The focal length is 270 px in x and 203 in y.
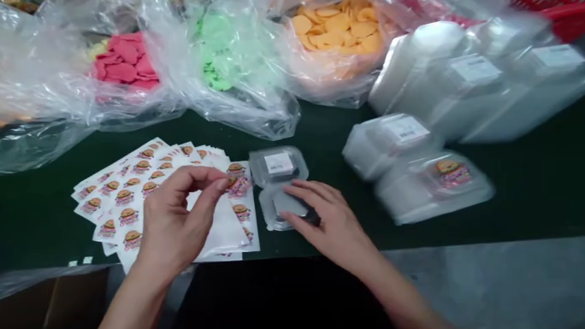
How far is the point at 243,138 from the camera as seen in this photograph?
1.734 feet

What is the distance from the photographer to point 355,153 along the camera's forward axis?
425 millimetres

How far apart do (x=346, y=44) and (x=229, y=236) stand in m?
0.556

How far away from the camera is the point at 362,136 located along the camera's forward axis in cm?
39.8

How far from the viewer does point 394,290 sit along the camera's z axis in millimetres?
314

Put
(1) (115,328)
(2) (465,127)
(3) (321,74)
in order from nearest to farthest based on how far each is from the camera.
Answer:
(1) (115,328)
(2) (465,127)
(3) (321,74)

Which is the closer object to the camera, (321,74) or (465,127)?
(465,127)

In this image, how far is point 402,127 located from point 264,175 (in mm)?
216

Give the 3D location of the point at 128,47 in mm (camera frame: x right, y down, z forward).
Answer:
(-381, -364, 571)

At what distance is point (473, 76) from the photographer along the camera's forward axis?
341 mm

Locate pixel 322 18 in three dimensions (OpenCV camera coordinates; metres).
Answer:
(0.070, -0.468, 0.656)

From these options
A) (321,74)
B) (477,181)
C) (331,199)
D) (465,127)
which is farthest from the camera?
(321,74)

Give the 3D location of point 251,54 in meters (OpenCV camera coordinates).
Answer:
(-0.075, -0.268, 0.483)

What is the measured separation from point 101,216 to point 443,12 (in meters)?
0.712

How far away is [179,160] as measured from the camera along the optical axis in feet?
1.591

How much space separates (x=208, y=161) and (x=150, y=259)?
0.923ft

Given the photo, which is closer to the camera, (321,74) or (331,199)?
(331,199)

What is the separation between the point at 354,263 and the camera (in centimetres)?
32.7

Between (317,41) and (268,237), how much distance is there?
1.784ft

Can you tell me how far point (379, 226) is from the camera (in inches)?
45.39

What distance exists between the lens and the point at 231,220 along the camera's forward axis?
42.4 cm

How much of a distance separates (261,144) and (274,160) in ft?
0.354
